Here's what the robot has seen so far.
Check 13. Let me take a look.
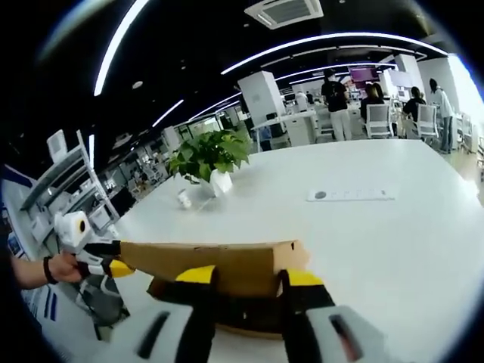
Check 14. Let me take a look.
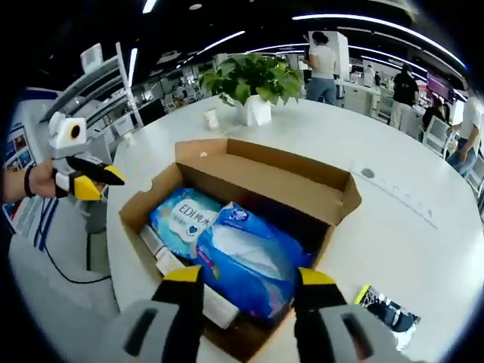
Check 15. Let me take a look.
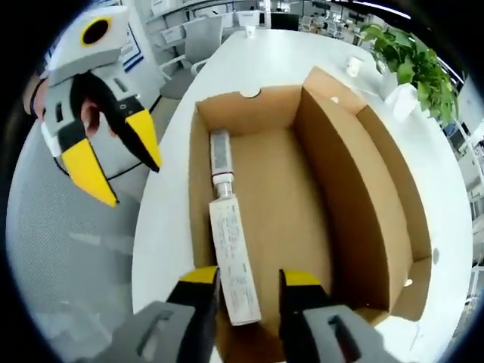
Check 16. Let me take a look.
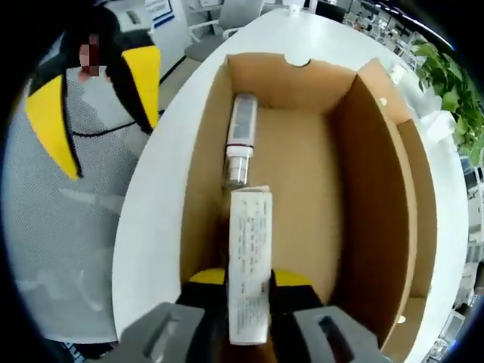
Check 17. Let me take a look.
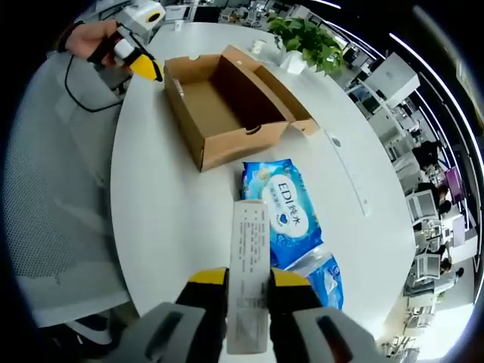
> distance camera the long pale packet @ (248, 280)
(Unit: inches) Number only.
3.6
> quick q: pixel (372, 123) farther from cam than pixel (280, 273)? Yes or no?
yes
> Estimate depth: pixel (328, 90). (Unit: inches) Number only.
25.8
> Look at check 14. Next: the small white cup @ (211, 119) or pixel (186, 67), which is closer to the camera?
small white cup @ (211, 119)
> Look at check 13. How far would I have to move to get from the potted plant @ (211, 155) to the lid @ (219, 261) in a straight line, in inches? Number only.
22.4
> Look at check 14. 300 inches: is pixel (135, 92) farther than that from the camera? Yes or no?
no
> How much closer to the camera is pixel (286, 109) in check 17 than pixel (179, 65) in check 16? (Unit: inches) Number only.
35.9
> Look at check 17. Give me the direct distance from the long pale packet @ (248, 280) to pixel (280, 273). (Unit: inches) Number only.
0.8
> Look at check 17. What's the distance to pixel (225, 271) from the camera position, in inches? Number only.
3.8
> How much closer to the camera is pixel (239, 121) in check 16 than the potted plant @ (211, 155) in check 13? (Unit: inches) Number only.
18.4
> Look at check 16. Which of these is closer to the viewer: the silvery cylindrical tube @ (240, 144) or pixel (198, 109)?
silvery cylindrical tube @ (240, 144)
